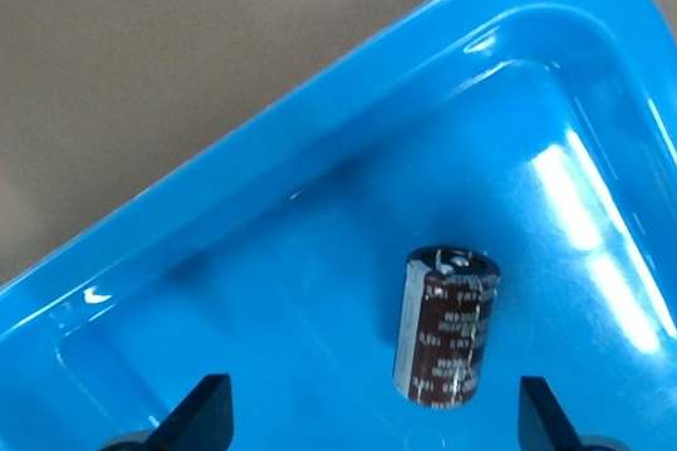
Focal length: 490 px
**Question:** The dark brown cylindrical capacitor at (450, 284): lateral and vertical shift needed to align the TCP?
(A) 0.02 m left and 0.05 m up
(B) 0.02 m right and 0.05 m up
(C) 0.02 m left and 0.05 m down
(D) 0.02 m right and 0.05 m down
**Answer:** (B) 0.02 m right and 0.05 m up

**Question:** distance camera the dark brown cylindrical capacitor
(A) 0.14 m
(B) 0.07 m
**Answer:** (A) 0.14 m

